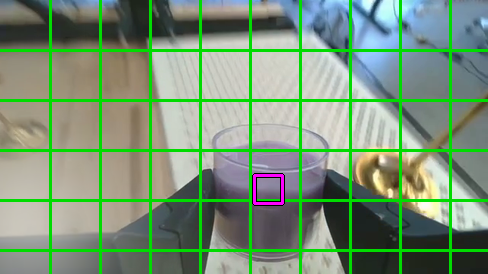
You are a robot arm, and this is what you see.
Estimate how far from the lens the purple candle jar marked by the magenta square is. 3.5 in
